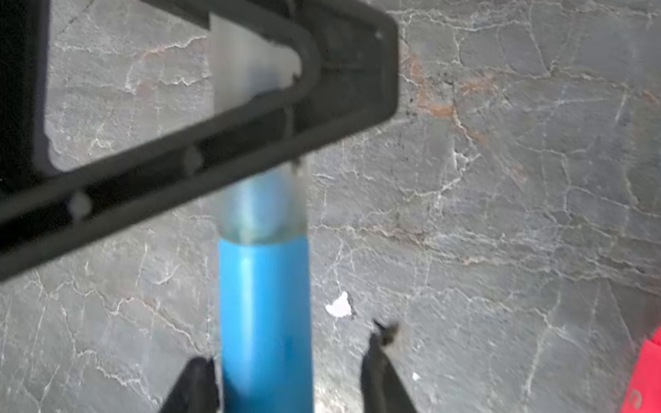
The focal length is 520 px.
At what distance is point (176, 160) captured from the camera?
3.01 inches

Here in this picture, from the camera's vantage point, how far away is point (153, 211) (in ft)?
0.248

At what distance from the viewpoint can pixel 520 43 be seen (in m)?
0.202

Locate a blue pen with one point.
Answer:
[264, 325]

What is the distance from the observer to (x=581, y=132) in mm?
192

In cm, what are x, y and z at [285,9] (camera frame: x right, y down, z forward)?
(-0.7, -3.0, 8.0)

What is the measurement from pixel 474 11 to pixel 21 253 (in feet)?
0.628

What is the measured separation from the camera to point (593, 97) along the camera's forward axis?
191mm

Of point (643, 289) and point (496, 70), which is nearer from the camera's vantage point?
point (643, 289)

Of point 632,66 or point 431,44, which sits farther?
point 431,44

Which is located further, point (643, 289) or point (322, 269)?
point (322, 269)

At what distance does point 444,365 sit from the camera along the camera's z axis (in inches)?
8.13

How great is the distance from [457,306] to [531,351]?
0.026 metres

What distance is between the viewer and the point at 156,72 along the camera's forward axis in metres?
0.282

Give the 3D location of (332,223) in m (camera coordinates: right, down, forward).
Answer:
(0.000, 0.005, 0.229)

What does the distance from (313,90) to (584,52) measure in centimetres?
14.9

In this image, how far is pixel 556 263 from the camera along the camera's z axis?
193 mm

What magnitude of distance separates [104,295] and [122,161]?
23.3 centimetres
